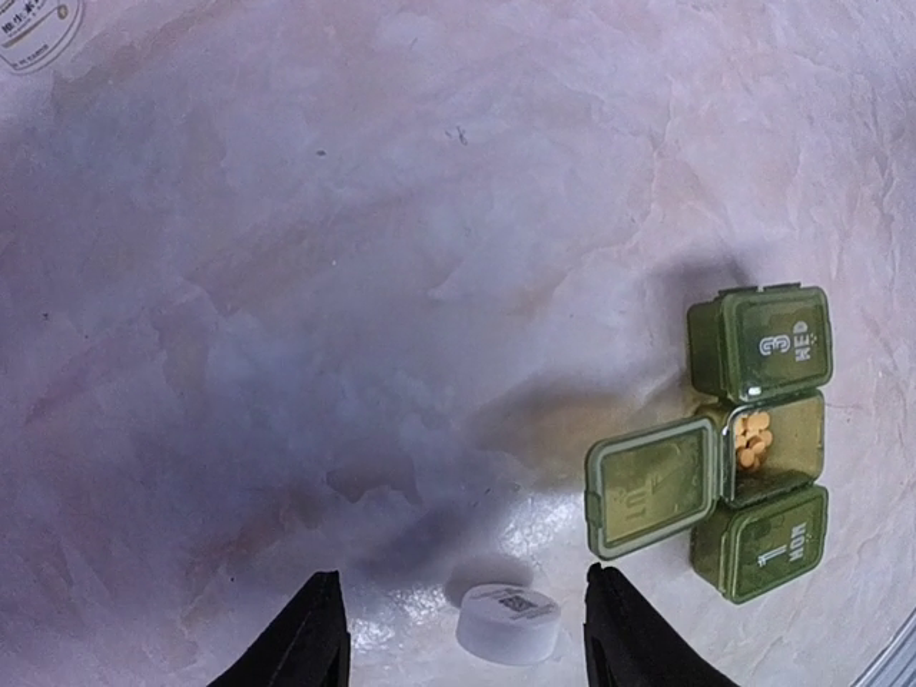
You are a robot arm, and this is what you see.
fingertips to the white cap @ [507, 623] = 0.9 in
